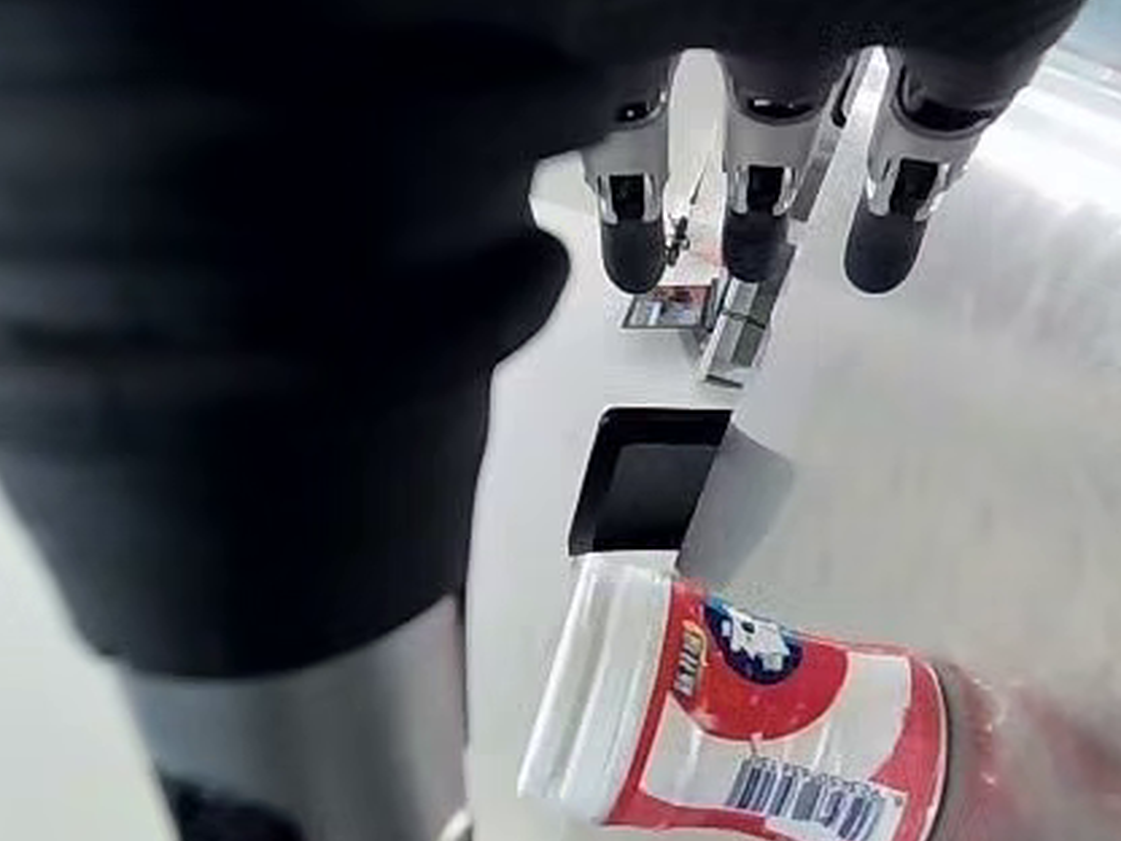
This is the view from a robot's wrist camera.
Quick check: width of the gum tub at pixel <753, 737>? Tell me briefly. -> 55 millimetres wide.
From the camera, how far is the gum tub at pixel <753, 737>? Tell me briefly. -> 206 millimetres.
